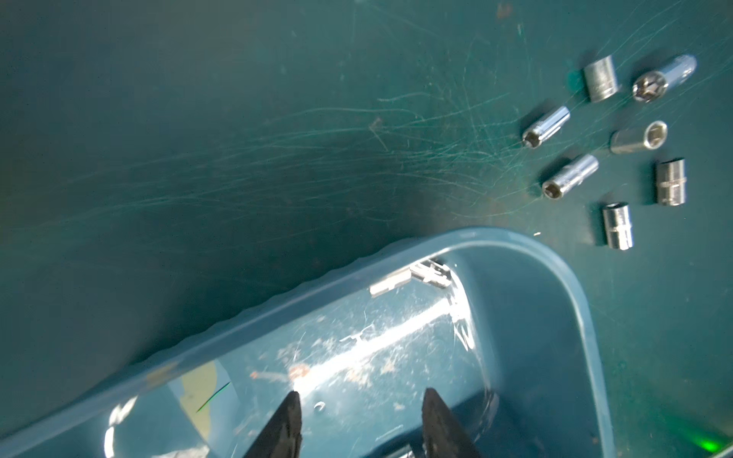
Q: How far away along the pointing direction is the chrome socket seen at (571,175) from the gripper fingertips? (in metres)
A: 0.083 m.
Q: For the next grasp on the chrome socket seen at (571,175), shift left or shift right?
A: Right.
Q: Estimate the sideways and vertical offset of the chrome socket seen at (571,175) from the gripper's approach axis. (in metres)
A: Right: 0.119 m, up: 0.053 m.
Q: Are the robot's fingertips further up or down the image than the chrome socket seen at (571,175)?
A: Down.
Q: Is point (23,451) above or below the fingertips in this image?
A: Below.
